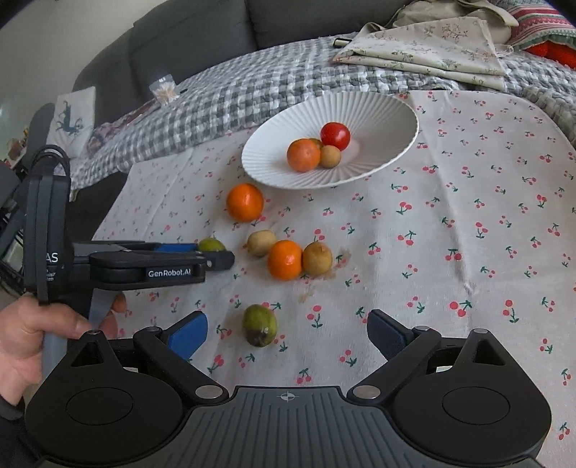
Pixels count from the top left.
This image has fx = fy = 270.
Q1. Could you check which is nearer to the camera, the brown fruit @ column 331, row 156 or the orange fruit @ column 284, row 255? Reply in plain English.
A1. Of the brown fruit @ column 331, row 156 and the orange fruit @ column 284, row 255, the lower depth value goes to the orange fruit.

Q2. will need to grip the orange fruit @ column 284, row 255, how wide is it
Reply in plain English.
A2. The orange fruit @ column 284, row 255 is approximately 2.9 cm in width.

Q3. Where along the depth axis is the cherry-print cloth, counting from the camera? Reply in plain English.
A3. The depth at the cherry-print cloth is 19.7 cm.

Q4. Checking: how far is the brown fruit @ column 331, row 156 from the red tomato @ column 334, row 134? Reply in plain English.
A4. The Euclidean distance from the brown fruit @ column 331, row 156 to the red tomato @ column 334, row 134 measures 3.5 cm.

